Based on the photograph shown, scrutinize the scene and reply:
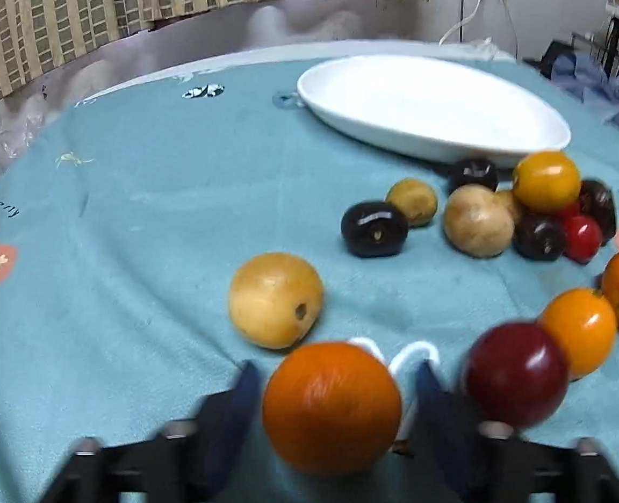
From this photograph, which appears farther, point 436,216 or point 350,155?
point 350,155

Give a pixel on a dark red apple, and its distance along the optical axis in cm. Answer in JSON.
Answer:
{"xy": [516, 375], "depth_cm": 8.4}

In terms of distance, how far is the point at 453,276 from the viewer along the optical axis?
0.498 ft

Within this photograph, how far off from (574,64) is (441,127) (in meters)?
1.075

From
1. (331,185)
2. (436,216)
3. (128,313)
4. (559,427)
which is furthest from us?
(331,185)

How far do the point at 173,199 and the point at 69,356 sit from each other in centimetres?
12.3

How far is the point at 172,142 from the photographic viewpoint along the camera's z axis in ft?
0.901

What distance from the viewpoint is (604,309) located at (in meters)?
0.092

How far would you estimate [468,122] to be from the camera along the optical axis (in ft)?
0.901

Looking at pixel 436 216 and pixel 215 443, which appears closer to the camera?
pixel 215 443

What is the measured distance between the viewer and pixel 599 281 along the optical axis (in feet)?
0.454

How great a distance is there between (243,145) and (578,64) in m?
1.227

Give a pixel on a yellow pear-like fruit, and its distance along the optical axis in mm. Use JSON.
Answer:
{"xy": [276, 300], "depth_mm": 116}

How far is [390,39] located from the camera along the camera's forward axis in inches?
37.90

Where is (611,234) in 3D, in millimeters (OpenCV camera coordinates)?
(194, -17, 147)

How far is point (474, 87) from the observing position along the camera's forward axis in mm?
325

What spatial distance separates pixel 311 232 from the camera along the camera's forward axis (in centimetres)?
17.9

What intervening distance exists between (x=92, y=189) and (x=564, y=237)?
1.093 ft

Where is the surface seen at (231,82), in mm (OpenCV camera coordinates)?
(-106, -226, 391)

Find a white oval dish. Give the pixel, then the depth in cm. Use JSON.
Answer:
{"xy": [431, 107], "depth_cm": 30.0}
